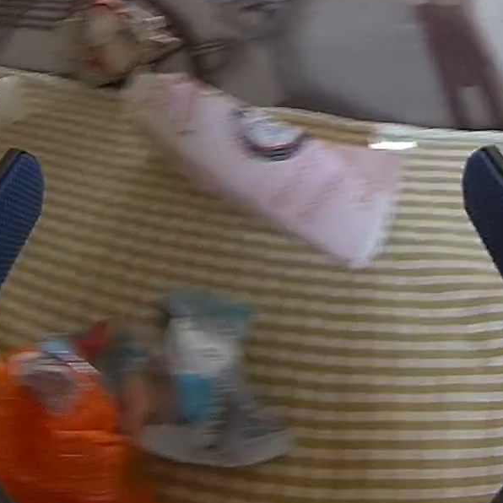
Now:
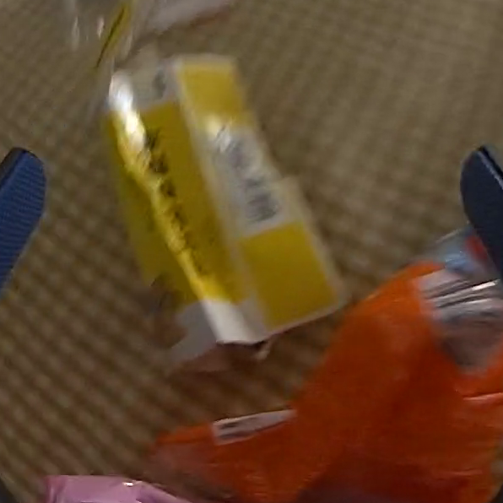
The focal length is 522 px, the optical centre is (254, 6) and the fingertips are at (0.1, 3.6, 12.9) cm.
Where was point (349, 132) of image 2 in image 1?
[17, 275]
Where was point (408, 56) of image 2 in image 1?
[62, 214]
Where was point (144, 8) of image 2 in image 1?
out of view
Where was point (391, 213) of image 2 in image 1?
[47, 331]
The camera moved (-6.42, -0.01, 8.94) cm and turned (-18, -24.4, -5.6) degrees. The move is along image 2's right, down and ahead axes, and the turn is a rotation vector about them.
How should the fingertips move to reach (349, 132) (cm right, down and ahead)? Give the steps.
Same point in image 1: (17, 275)
Lens distortion: too large to triangulate
Depth ≈ 21.5 cm
Right of the camera ≈ 4.1 cm
Down from the camera ≈ 5.4 cm
Offset = (right, down, depth) − fingertips = (4.1, 5.4, 21.5) − (0.1, 3.6, 12.9) = (4.0, 1.8, 8.6) cm
If I closed now, would that point be between the fingertips? no
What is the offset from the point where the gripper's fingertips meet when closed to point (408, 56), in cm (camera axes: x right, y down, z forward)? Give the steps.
Same point in image 1: (62, 214)
Lens distortion: too large to triangulate
Depth ≈ 23.5 cm
Right of the camera ≈ 7.2 cm
Down from the camera ≈ 2.4 cm
Offset = (right, down, depth) − fingertips = (7.2, 2.4, 23.5) − (0.1, 3.6, 12.9) = (7.1, -1.2, 10.6) cm
If I closed now, would that point be between the fingertips? no
